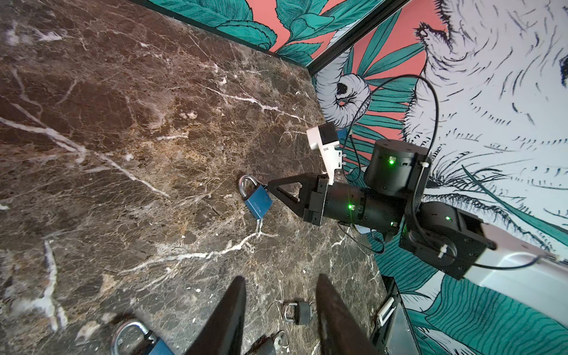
Whats the length of the blue padlock at (257,201)
Measure in mm. 72 millimetres.
Does the blue padlock at (257,201) measure wider than 100 millimetres across? Return a boolean. False
camera to the blue padlock at (257,201) distance pls
Measure in mm. 339 millimetres.
